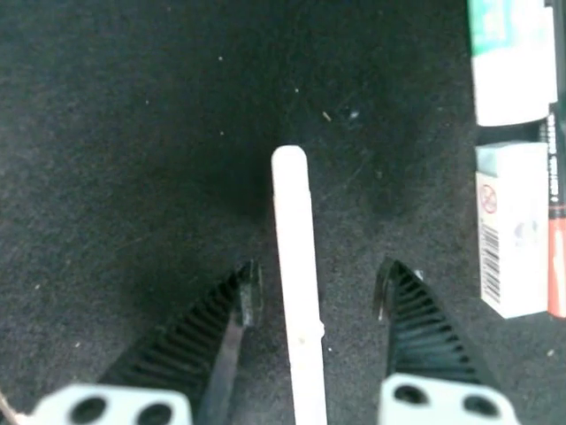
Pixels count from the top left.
the surface at (141,374) vs the surface at (413,232) nearer:
the surface at (141,374)
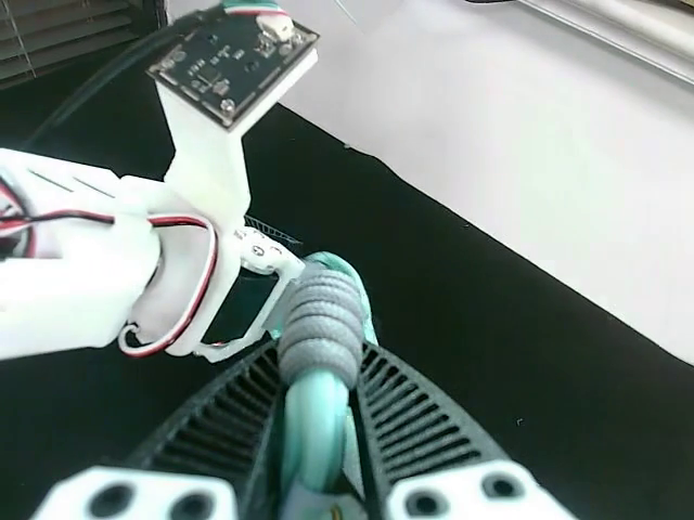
the surface at (484,407) vs the surface at (493,296) nearer:
the surface at (484,407)
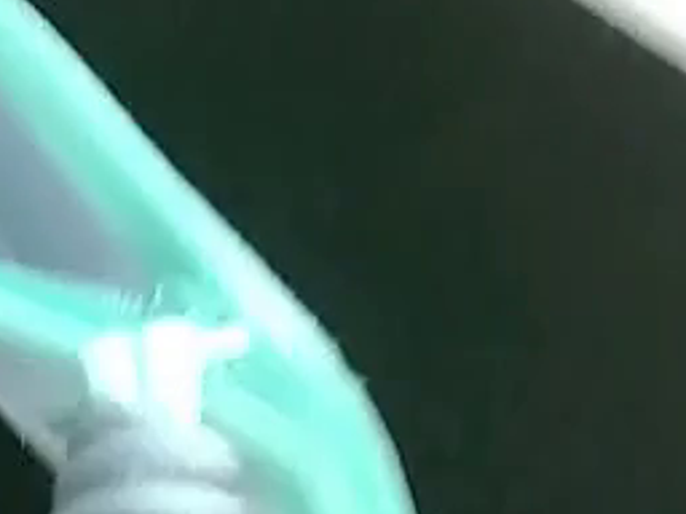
the surface at (601,496) vs the surface at (676,210) nearer:
the surface at (601,496)
